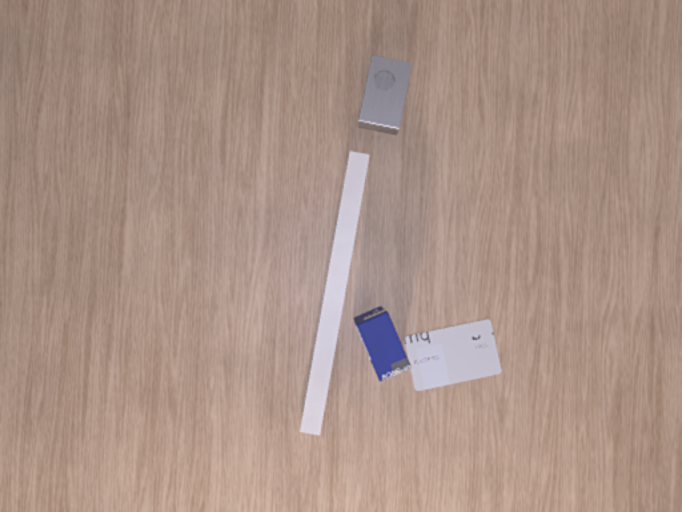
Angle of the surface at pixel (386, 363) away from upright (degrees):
90
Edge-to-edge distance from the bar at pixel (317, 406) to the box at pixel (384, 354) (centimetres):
1.2
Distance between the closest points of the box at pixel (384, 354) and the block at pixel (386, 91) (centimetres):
16.8
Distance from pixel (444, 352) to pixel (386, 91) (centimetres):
25.6
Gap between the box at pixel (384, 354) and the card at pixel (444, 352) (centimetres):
0.6
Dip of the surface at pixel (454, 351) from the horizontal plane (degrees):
0
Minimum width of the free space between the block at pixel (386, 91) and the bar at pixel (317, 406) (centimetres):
2.8
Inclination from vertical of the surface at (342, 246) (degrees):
90
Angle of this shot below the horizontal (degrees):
88
